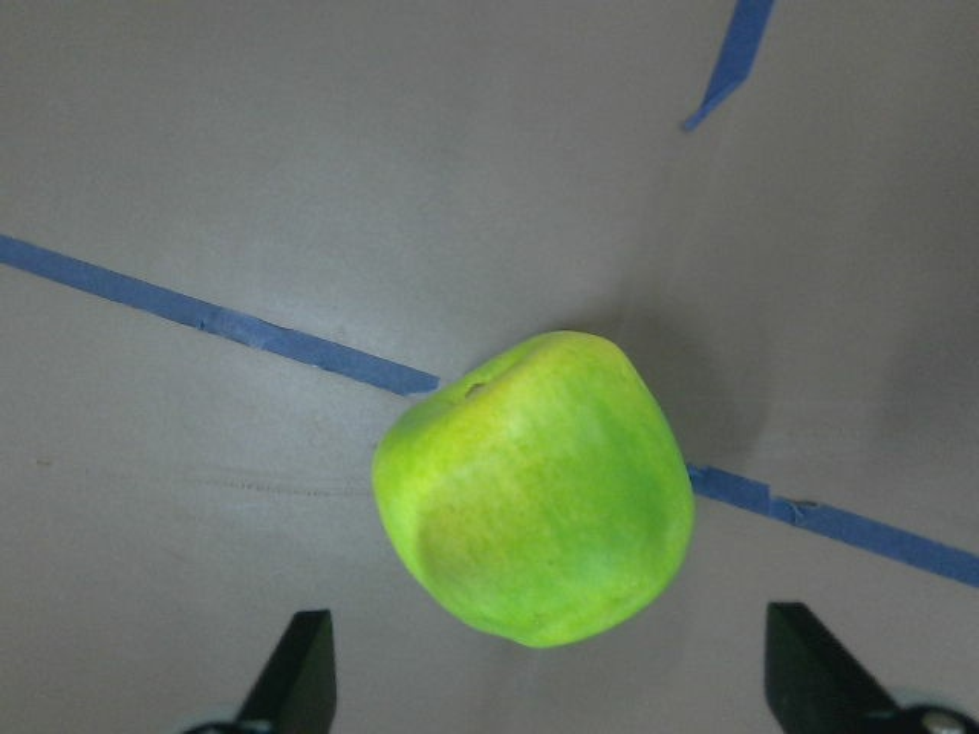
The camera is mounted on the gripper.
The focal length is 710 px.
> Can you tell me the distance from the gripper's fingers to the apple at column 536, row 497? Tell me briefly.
Straight-line range from the fingertips to the apple at column 536, row 497: 28mm.
